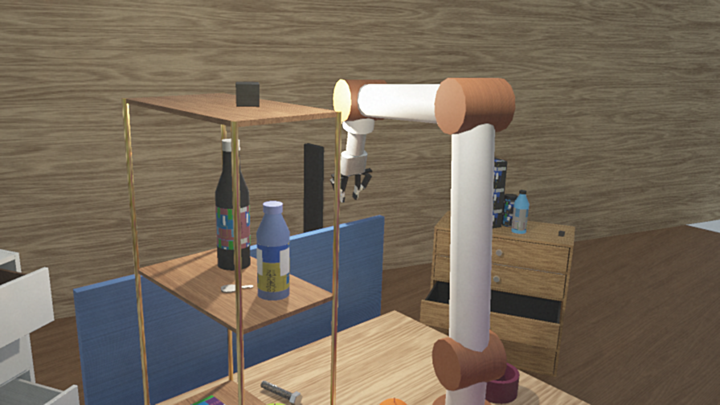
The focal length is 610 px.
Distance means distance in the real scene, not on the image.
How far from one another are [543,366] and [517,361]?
0.367 ft

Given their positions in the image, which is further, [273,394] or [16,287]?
[16,287]

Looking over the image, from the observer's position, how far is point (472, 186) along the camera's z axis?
1049 millimetres

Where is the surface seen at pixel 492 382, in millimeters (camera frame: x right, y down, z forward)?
(271, 369, 1251)

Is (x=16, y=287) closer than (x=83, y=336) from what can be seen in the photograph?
No

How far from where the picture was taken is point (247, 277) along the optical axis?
1065mm

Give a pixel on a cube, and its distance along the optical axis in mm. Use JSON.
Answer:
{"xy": [247, 94], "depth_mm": 938}

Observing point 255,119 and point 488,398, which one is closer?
point 255,119

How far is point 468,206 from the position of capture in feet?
3.47

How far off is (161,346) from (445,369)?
1.951 ft

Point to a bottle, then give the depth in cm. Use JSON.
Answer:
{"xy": [272, 254], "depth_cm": 95.6}

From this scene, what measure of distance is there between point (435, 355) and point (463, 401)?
95mm

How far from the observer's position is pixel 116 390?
1231 mm

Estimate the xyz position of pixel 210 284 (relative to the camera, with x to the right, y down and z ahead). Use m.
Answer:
(-0.253, 0.139, 1.030)

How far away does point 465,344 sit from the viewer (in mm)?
1103

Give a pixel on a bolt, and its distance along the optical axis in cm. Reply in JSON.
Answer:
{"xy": [283, 393], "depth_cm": 124.4}

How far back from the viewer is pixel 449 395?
115.0 centimetres

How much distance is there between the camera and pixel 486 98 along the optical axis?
1.01 meters

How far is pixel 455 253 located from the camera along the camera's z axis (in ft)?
3.58

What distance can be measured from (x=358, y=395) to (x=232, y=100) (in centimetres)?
66.1
